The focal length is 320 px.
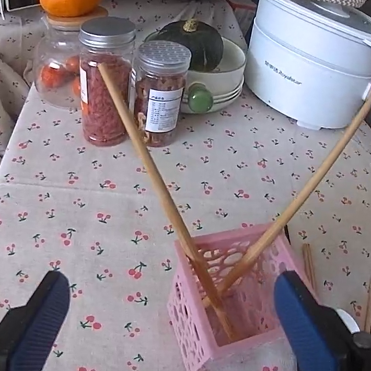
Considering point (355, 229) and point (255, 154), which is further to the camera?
point (255, 154)

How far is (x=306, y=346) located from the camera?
84 mm

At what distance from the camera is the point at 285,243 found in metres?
0.20

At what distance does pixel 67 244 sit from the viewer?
287 millimetres

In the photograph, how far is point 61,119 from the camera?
1.327 feet

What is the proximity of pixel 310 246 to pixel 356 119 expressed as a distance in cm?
19.2

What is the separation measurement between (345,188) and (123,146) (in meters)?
0.30

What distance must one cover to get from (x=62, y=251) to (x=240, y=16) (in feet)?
2.18

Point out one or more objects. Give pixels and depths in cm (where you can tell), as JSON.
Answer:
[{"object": "cream cherry-print cloth", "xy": [101, 199], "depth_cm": 33.0}, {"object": "square pink openwork plastic holder", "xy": [237, 291]}]

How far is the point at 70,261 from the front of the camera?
10.92 inches

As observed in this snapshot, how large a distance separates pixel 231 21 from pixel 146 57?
0.44m

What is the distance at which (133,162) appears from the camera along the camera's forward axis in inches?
14.68

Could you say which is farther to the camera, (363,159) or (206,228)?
(363,159)

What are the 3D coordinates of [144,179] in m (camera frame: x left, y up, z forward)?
(0.046, 0.007, 0.357)

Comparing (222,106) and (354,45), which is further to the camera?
(222,106)

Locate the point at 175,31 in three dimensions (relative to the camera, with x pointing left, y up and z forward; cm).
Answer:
(1.2, 21.3, 40.9)

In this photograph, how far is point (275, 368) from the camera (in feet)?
0.77

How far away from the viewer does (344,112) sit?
0.45m
